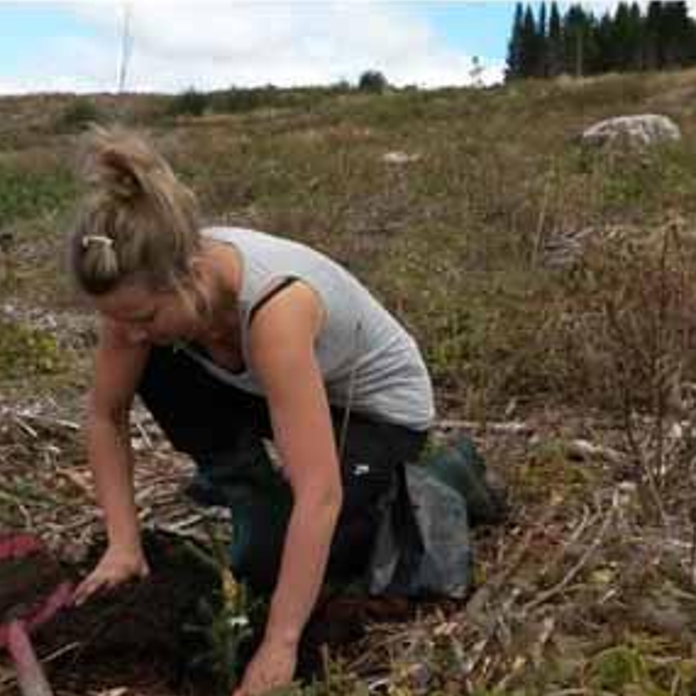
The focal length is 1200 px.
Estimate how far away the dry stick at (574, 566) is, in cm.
260.0
